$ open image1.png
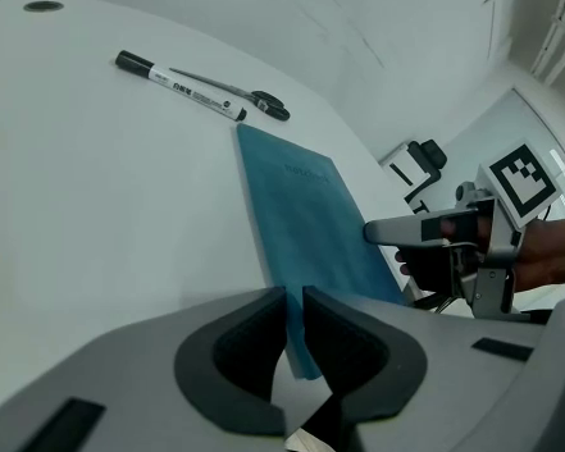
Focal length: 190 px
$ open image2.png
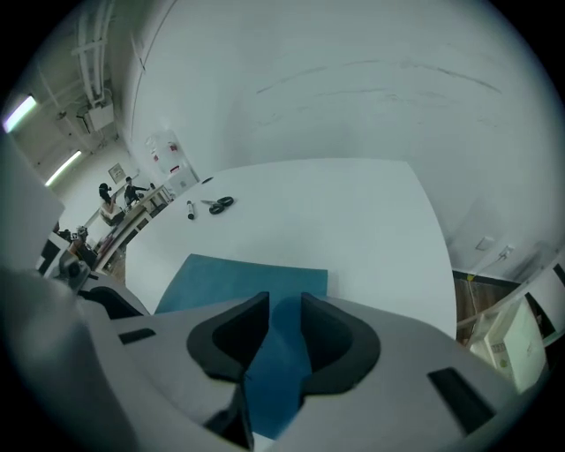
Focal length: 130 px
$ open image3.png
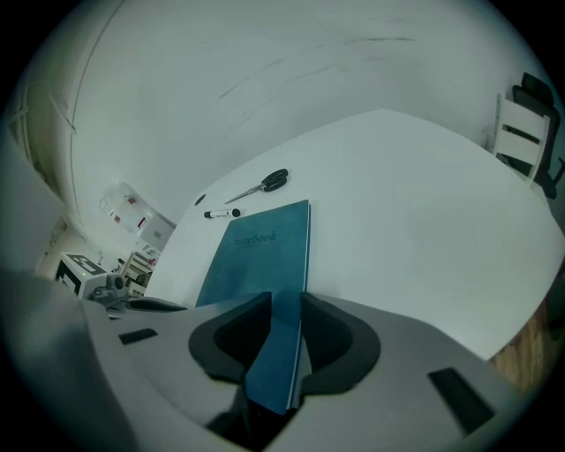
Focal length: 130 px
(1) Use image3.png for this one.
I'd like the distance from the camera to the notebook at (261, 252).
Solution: ~14.3 centimetres
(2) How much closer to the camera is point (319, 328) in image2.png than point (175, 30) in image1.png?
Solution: 16.0 centimetres
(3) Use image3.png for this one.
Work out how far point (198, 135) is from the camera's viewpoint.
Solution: ~56.5 centimetres
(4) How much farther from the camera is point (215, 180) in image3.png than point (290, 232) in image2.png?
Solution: 58.2 centimetres
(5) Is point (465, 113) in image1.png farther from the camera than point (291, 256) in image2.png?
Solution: yes
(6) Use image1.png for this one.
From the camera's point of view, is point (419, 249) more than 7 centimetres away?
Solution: yes
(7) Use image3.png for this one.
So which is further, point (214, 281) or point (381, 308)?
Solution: point (214, 281)
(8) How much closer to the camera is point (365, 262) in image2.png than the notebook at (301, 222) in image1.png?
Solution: 3.5 centimetres
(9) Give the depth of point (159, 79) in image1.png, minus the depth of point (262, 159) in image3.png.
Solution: -27.4 centimetres
